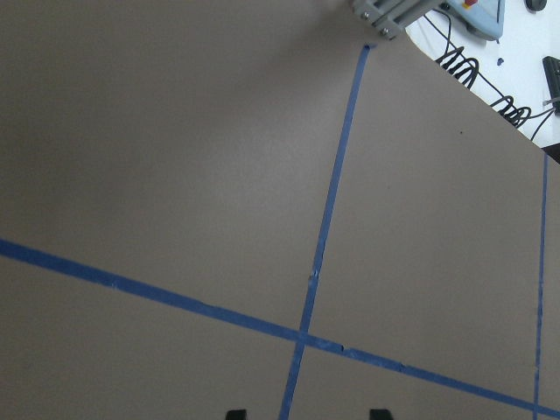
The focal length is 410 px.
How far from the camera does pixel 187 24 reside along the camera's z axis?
0.359 meters

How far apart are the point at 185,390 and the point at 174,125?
207mm

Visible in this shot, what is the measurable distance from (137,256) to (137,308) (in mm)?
37

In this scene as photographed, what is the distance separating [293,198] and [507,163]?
399 millimetres

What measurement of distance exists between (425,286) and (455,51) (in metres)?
0.389

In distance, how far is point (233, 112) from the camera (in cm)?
36.7

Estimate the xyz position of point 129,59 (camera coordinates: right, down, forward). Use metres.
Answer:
(-0.120, -0.122, 0.325)

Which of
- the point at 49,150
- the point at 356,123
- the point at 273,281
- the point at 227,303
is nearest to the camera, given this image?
the point at 49,150

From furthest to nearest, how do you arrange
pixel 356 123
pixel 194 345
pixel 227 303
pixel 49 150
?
pixel 356 123
pixel 227 303
pixel 194 345
pixel 49 150

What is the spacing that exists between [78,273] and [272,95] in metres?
0.234

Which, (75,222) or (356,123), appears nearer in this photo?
(75,222)

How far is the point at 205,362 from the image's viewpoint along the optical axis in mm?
311

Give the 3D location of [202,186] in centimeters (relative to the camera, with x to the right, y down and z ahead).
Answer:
(-6.5, -2.1, 33.9)

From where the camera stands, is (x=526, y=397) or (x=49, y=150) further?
(x=526, y=397)

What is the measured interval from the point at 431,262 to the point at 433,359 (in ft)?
0.352

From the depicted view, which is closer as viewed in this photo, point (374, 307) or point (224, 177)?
point (224, 177)

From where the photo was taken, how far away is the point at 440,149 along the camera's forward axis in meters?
0.524

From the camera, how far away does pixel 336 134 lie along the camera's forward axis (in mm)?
430

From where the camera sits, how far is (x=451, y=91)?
56.0 cm

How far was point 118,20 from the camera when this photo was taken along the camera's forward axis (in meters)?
0.326

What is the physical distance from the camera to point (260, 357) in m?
0.336

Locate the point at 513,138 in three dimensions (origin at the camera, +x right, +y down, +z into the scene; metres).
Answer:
(0.360, -0.114, 0.628)

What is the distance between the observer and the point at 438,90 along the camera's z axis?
1.786ft
